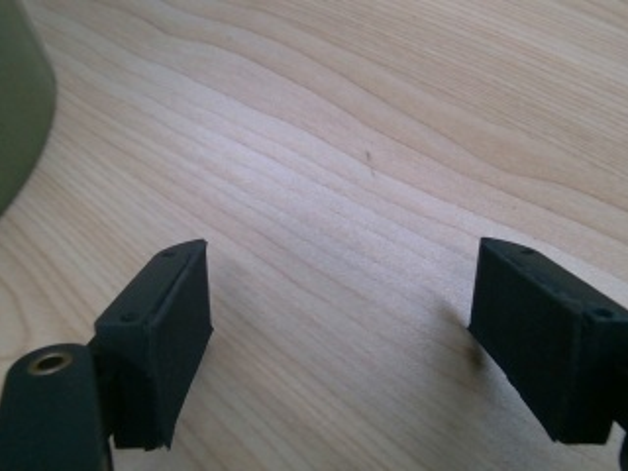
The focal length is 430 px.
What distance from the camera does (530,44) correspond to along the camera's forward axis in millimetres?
159

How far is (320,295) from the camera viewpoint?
4.44 inches

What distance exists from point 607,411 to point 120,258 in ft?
0.373

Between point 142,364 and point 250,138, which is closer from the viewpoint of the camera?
point 142,364

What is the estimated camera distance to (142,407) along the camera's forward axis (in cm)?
6.4

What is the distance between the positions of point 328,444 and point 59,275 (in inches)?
3.30

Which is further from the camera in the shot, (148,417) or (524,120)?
(524,120)

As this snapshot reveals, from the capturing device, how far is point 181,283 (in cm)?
7.5

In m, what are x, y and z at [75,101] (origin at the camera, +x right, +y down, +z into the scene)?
(-0.083, -0.047, 0.147)

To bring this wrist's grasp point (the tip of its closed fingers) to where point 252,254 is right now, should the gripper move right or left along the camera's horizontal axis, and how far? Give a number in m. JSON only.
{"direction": "left", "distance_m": 0.024}

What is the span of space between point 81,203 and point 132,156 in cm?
2.1

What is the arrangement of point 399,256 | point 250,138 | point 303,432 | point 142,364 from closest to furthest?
point 142,364, point 303,432, point 399,256, point 250,138

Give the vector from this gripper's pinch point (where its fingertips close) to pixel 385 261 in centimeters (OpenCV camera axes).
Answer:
(1.3, 0.1, 0.5)

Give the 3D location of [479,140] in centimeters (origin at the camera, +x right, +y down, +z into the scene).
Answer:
(5.3, -3.1, 13.7)

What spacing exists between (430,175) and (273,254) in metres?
0.054

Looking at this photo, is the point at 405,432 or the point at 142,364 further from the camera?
the point at 405,432

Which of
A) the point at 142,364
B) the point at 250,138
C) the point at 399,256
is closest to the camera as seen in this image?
the point at 142,364

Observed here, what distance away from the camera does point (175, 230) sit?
0.401ft

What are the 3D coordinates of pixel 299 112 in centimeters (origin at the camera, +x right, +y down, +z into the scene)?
(-0.5, -4.1, 14.3)

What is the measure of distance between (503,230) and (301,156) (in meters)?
0.064

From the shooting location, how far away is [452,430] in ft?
0.319

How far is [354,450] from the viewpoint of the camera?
0.313 feet

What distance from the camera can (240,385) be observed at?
10.2cm

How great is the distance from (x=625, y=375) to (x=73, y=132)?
157 mm

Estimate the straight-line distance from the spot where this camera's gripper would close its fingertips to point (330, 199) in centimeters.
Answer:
2.3

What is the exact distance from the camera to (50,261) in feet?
0.385

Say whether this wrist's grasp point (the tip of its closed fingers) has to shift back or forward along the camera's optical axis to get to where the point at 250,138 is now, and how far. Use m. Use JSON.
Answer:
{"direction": "forward", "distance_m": 0.026}
